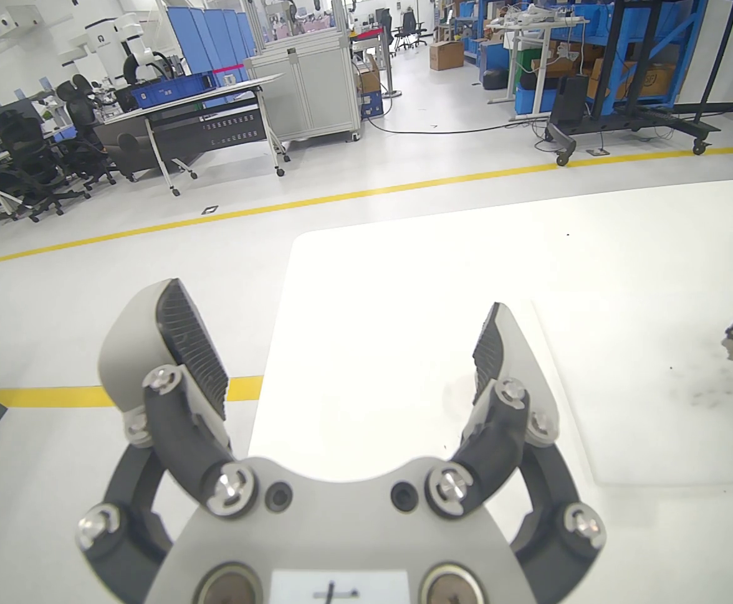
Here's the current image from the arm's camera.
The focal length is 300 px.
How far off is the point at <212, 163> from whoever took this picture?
Looks like 304.6 cm.
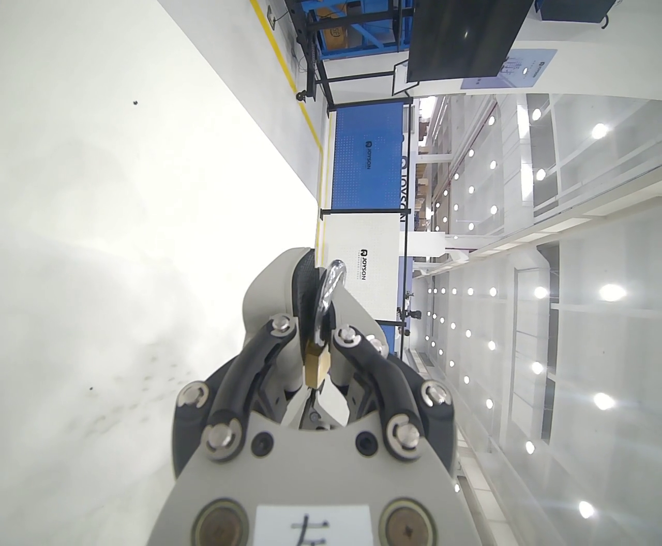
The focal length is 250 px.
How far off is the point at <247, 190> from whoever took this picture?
Looks like 36.1 cm.
